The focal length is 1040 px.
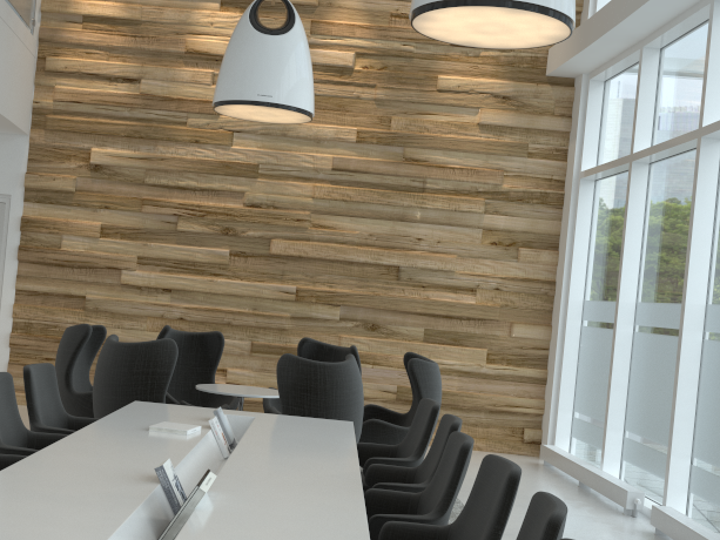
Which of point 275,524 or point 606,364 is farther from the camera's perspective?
point 606,364

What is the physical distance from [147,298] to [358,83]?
3.44 metres

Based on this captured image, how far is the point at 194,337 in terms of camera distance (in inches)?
405

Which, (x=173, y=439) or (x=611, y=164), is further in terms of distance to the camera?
(x=611, y=164)

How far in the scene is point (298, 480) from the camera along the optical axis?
4.65 m

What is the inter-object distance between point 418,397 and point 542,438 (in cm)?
354

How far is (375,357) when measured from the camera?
11762mm

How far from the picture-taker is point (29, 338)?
11829 mm

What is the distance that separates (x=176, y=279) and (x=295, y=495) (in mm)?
7811

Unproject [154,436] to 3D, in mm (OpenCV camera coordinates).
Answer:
(-1106, 894, 5551)

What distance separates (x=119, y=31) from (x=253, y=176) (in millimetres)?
2284

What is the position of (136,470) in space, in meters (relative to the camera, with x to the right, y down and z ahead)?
(-0.98, 0.88, 4.51)

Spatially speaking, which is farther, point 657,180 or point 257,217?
point 257,217

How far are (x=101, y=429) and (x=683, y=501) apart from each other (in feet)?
16.1

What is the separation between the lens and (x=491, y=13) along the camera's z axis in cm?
535

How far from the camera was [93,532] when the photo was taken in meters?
3.34

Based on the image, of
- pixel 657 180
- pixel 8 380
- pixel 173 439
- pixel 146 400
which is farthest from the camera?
pixel 657 180

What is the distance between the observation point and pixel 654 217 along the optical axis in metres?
9.71

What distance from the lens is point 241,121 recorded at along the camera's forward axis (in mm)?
11882

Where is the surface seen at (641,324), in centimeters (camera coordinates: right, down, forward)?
(262, 51, 974)

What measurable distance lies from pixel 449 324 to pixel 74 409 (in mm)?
4726

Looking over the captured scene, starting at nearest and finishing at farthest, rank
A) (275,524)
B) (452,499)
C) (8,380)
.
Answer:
(275,524) < (452,499) < (8,380)

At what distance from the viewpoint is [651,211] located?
32.2 feet
